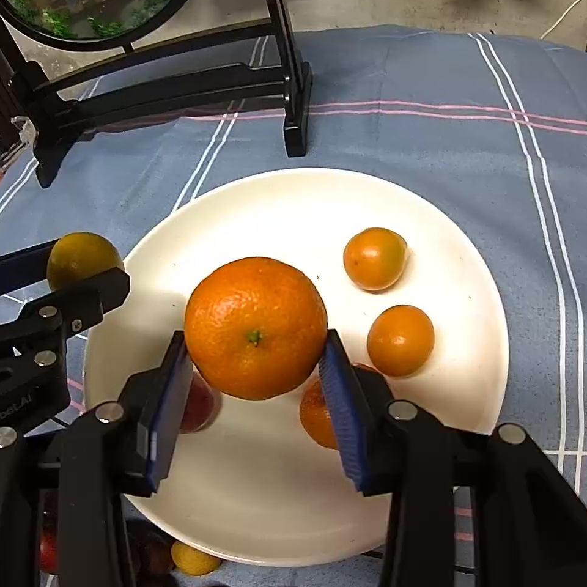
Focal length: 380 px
The camera sees the large orange at (254, 316) at a depth of ten centimetres.
The camera sees the white plate at (251, 493) at a depth of seventeen centimetres.
The large orange at (254, 316) measures four centimetres across.
